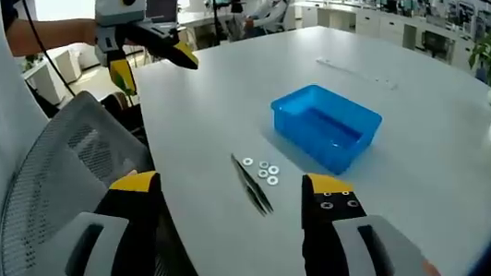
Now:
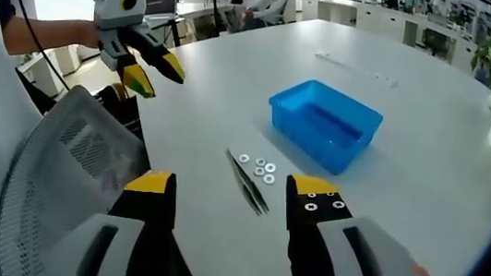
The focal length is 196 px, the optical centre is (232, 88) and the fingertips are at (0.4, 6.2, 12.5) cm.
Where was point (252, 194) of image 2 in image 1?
[256, 195]
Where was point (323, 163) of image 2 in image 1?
[326, 164]
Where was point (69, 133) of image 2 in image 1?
[76, 136]
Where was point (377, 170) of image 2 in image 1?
[379, 169]
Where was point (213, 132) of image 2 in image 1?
[217, 137]
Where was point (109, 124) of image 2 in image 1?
[115, 129]
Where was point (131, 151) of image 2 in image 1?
[136, 156]
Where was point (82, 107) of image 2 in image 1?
[88, 112]
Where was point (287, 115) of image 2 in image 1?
[289, 119]
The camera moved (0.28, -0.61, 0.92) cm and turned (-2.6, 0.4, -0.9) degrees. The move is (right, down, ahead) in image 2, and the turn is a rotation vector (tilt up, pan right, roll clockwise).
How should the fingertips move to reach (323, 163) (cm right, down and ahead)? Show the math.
Same point in image 1: (326, 164)
Lens distortion: too large to triangulate
Depth by eye ≈ 24.5 cm
Right of the camera ≈ 13.2 cm
Down from the camera ≈ 10.9 cm
Offset = (right, down, depth) - fingertips = (13.2, 10.9, 24.5) - (0.4, 6.2, 12.5) = (12.8, 4.7, 12.0) cm
Is that point where the fingertips would close? no
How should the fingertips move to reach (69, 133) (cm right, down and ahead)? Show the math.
Same point in image 1: (76, 136)
Lens distortion: too large to triangulate
Depth by eye ≈ 18.6 cm
Right of the camera ≈ -21.4 cm
Down from the camera ≈ 6.0 cm
Offset = (right, down, depth) - fingertips = (-21.4, 6.0, 18.6) - (0.4, 6.2, 12.5) = (-21.8, -0.2, 6.1) cm
Is that point where the fingertips would close? no
